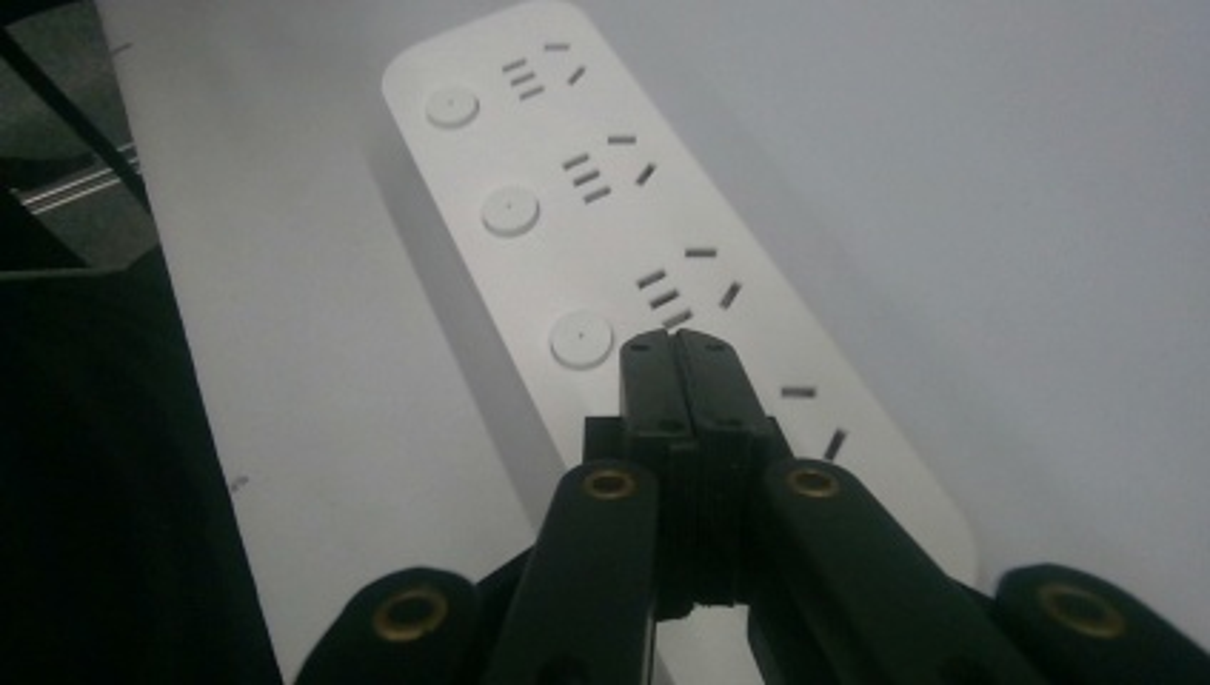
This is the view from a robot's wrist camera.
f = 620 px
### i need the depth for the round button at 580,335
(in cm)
14.5 cm

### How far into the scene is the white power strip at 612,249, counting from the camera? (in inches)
6.1 in

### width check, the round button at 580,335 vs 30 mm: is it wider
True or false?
false

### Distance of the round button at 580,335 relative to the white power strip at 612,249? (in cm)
2.5 cm

